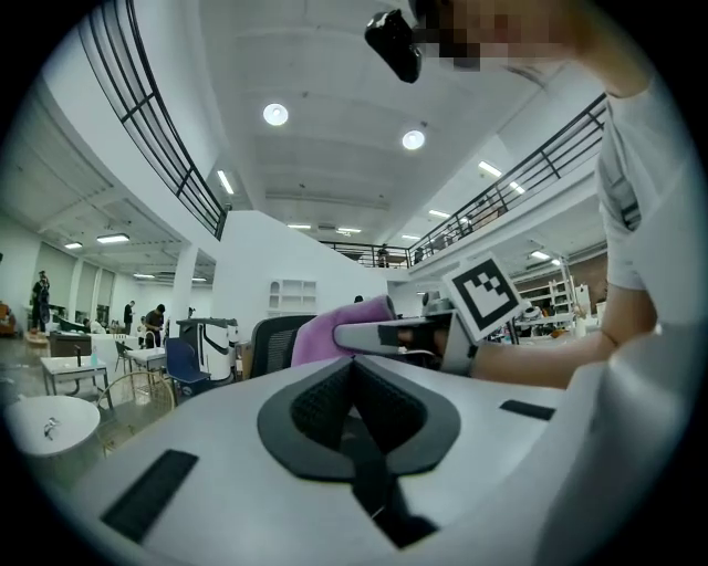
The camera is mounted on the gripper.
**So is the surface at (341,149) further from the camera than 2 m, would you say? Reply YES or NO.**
YES

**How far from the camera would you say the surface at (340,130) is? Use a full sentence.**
Along the camera's viewing axis, the surface at (340,130) is 3.63 m out.

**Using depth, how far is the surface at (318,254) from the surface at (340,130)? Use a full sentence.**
The surface at (318,254) and the surface at (340,130) are 3.51 m apart.

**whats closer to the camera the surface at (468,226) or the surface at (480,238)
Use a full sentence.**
Comparing the surface at (468,226) and the surface at (480,238), the smaller distance from the camera belongs to the surface at (480,238).

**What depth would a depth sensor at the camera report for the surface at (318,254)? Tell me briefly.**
The camera depth at the surface at (318,254) is 3.48 m.

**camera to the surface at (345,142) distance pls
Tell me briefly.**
The surface at (345,142) sits 3.97 m from the camera.

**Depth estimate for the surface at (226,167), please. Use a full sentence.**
Looking through the camera, the surface at (226,167) is about 3.76 m away.

